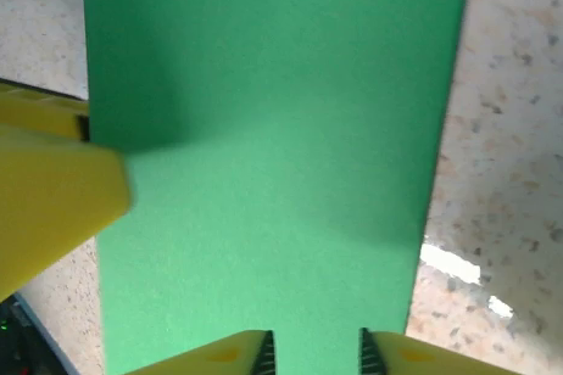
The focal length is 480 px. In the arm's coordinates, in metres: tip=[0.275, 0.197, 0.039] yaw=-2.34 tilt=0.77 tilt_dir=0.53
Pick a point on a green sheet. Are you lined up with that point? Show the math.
Green sheet: at (273, 20)
Where the gripper would land if lowered vertically: (405, 295)
Gap right in the picture ≈ -0.033 m
Gap up in the picture ≈ 0.064 m
Picture right, in the arm's axes = (cos(yaw), sin(yaw)) = (cos(-2.34), sin(-2.34)) = (-0.696, -0.718)
Picture up, in the arm's axes = (-sin(yaw), cos(yaw)) = (0.718, -0.696)
Move = gap right × picture right + gap up × picture up = -0.033 × (-0.696, -0.718) + 0.064 × (0.718, -0.696) = (0.069, -0.021) m
Goal = tip + move = (0.275, 0.197) + (0.069, -0.021) = (0.344, 0.176) m
Length of the move = √(0.069² + (-0.021)²) = 0.072 m
Lined up (within 0.02 m)? 0.072 ≥ 0.02, so no
